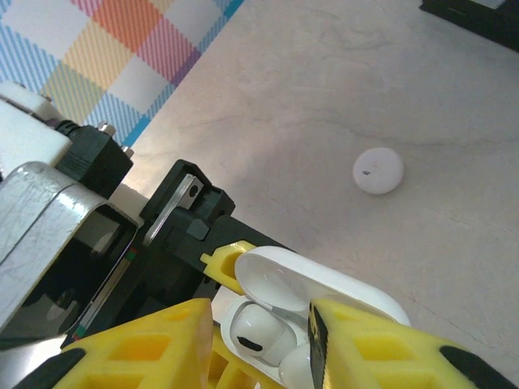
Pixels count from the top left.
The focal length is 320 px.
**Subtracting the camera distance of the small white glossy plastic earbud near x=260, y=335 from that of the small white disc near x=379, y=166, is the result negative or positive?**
positive

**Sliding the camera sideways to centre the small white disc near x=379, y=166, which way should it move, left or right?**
right

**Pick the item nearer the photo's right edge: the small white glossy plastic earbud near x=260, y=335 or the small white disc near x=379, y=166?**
the small white disc

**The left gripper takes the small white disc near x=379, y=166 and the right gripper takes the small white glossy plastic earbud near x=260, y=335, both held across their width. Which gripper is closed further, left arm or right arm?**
right arm

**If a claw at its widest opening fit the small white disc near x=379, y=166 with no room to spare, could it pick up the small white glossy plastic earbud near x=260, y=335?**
yes

